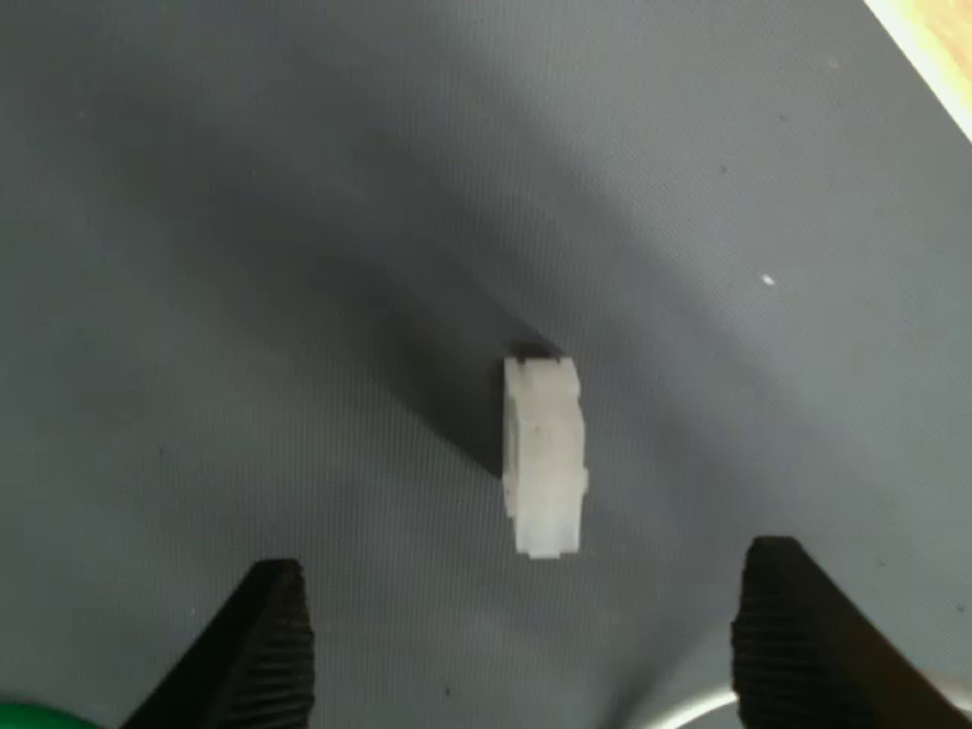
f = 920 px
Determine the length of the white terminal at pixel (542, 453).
3.3 centimetres
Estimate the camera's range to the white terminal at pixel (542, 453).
13.7 centimetres
